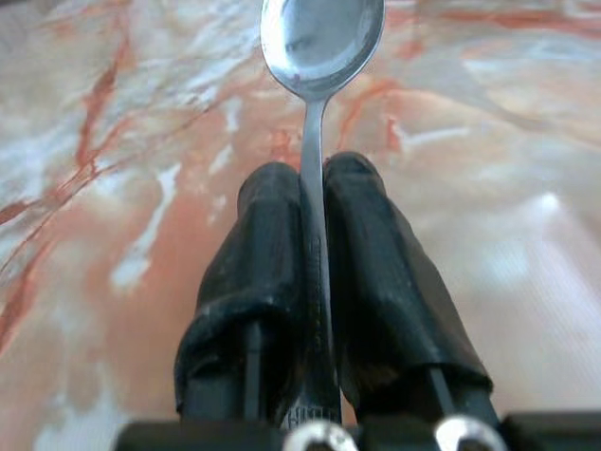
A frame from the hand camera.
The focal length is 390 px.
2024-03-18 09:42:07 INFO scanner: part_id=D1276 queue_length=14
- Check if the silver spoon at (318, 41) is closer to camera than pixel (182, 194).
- Yes
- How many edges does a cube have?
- A cube has twelve edges.
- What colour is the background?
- It is a marbled mix of pinkish orange and white.
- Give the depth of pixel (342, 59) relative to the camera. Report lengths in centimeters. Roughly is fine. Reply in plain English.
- From where the picture was taken, pixel (342, 59) is about 12 cm away.
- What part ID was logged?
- D1276
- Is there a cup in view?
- No, there's no cup.
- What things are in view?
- A metal spoon, black gripper fingers and a marbled surface.
